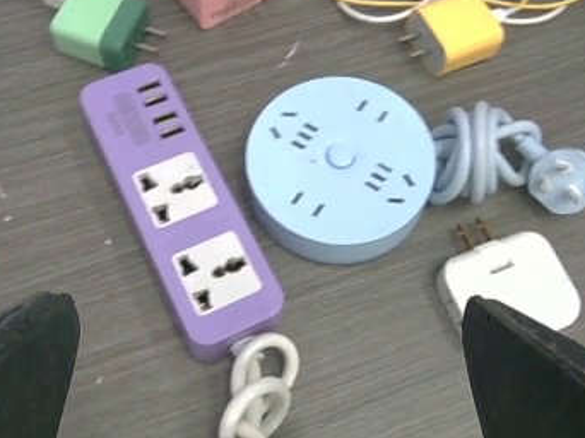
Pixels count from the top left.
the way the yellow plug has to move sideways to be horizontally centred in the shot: left.
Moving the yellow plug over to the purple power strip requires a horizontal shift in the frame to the left.
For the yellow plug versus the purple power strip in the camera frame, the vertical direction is up.
